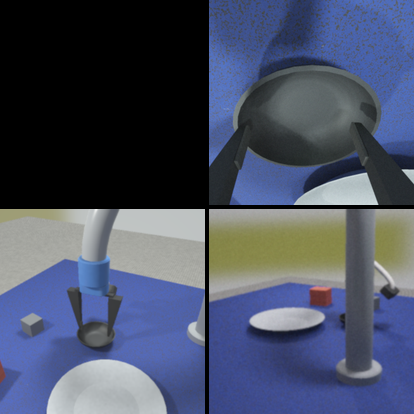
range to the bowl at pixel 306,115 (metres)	0.133
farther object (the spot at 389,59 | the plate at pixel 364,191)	plate at pixel 364,191
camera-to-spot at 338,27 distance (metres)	0.094
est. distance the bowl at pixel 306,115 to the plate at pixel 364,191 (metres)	0.202
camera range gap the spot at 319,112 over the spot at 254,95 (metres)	0.034
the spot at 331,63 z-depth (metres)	0.109
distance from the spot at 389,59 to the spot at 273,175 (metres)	0.193
